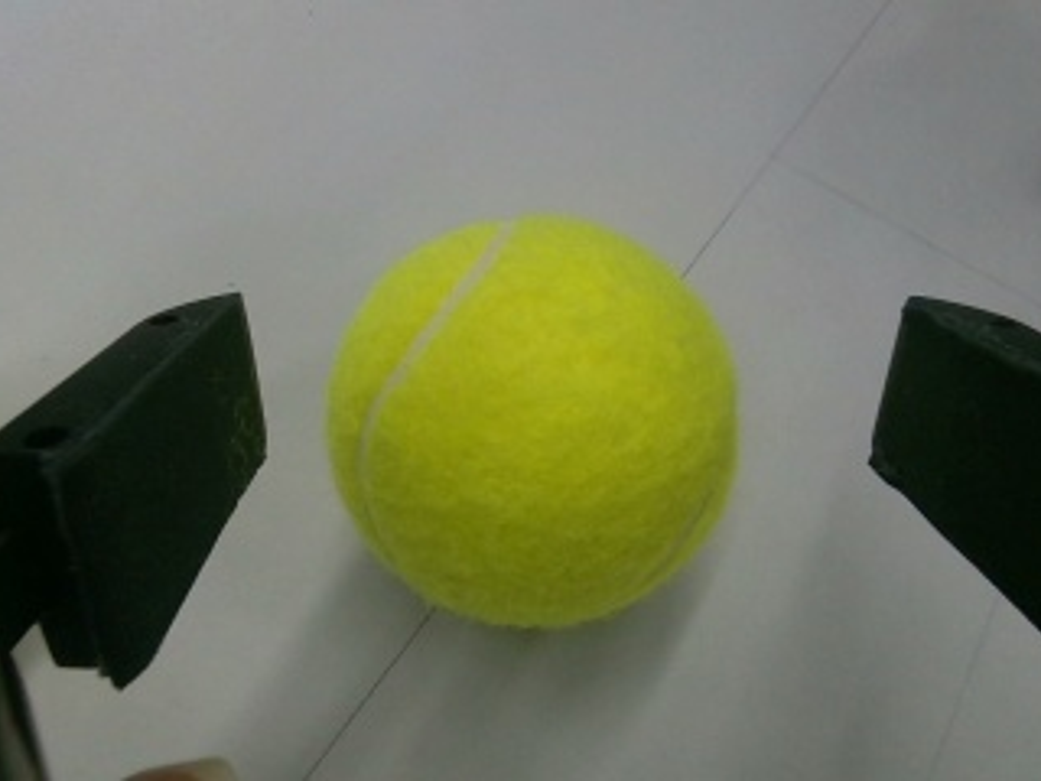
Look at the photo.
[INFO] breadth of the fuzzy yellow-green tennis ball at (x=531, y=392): 5.7cm.
